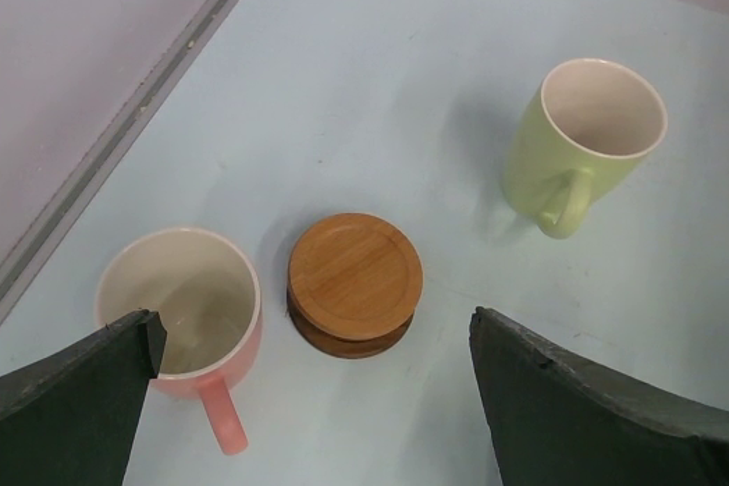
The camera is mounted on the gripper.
Operator: To put the pink mug at pixel (x=188, y=275) at the image centre by sliding the object itself, should it move right or left?
A) left B) right
Robot: B
Operator: Looking at a see-through print of this image from behind, is the pink mug at pixel (x=188, y=275) to the right or left of the yellow-green mug at pixel (x=593, y=121)?
A) left B) right
Robot: B
Operator: Would tapping the yellow-green mug at pixel (x=593, y=121) from the right move it closer to the middle of the image?
A) no B) yes
Robot: B
